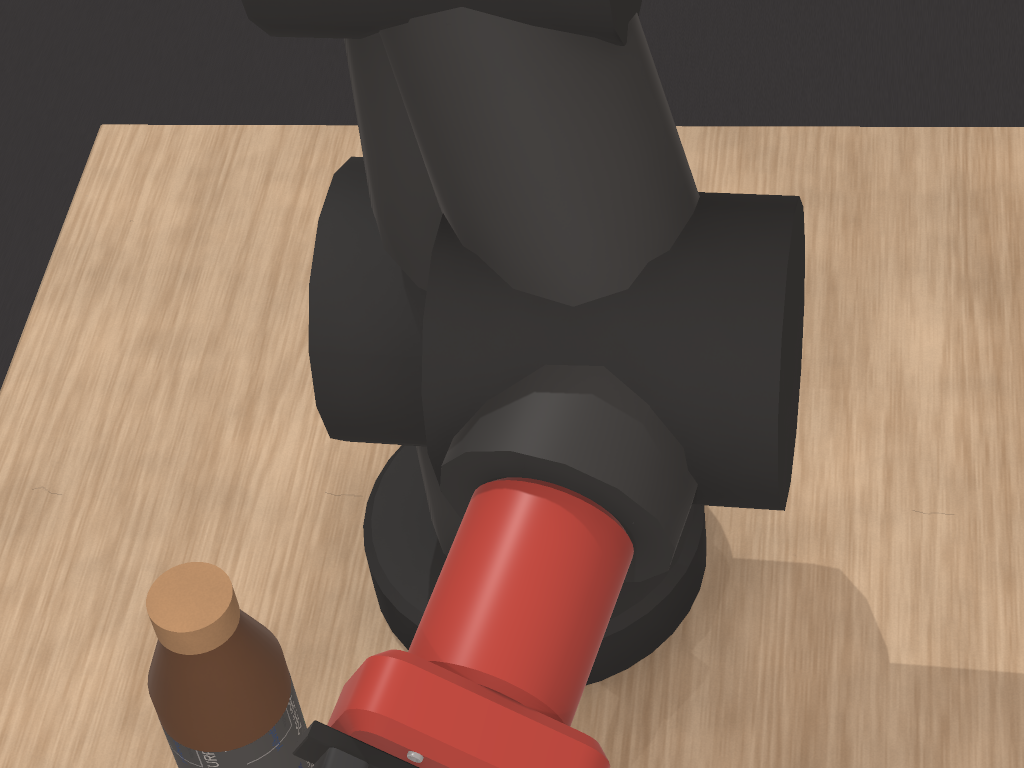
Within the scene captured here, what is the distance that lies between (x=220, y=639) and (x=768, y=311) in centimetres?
21.8

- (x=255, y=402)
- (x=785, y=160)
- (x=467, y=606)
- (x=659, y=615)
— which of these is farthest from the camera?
(x=785, y=160)

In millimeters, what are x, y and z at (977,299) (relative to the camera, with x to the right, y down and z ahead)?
(213, -39, 997)

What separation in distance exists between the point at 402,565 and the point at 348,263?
164 mm

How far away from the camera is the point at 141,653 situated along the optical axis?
0.911 meters

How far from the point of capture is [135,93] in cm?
213.3

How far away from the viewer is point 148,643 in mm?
914

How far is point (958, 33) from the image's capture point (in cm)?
206.3

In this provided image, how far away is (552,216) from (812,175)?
1.312ft

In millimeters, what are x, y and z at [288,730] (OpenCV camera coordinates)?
(-81, 125, 785)

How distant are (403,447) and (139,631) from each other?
13.6 cm

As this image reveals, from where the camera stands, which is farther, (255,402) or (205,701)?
(255,402)

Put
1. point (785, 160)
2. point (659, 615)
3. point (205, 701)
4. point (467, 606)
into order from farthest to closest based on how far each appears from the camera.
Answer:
1. point (785, 160)
2. point (659, 615)
3. point (205, 701)
4. point (467, 606)

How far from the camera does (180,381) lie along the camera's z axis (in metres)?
1.016

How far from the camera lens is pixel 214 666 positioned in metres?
0.749

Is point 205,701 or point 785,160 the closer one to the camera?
point 205,701

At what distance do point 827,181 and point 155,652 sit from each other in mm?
450

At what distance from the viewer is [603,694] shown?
873 millimetres

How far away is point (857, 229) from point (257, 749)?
1.371ft

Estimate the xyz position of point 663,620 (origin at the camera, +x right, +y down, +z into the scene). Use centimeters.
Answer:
(6.1, 9.5, 87.2)

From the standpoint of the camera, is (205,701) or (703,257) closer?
(703,257)

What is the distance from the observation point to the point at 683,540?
0.877m

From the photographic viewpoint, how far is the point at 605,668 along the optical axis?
868mm
